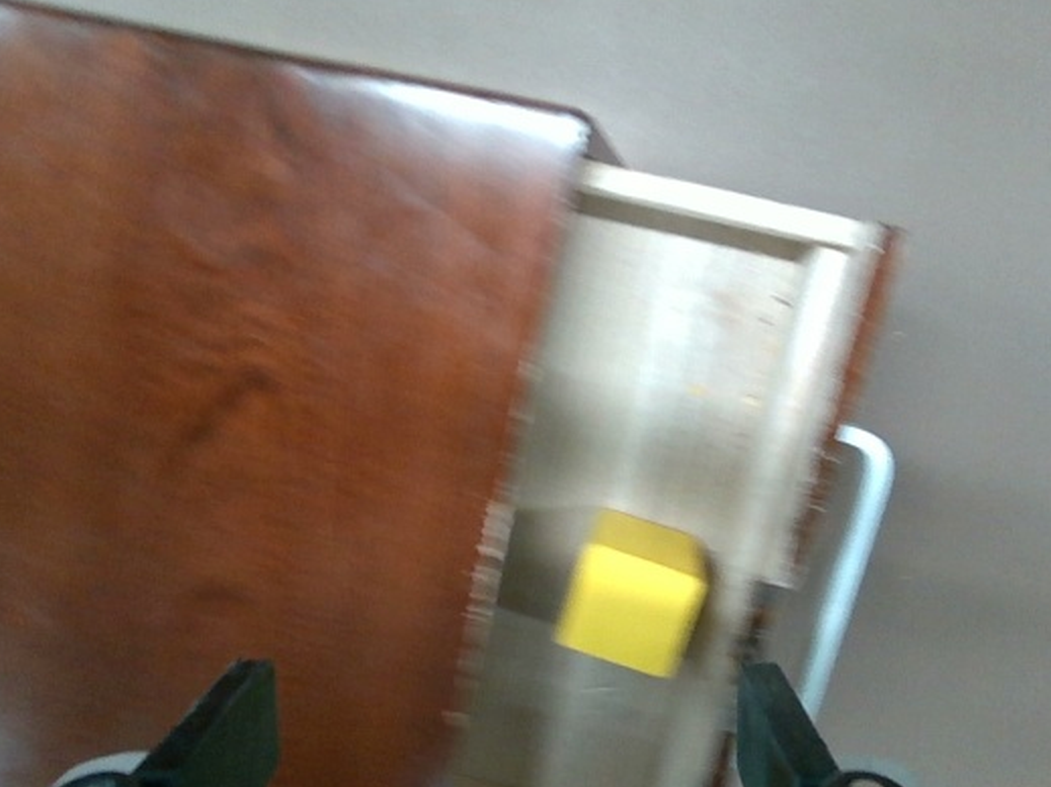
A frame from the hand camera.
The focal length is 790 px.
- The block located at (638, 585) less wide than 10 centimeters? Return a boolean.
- True
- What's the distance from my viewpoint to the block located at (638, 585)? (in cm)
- 32.4 centimeters
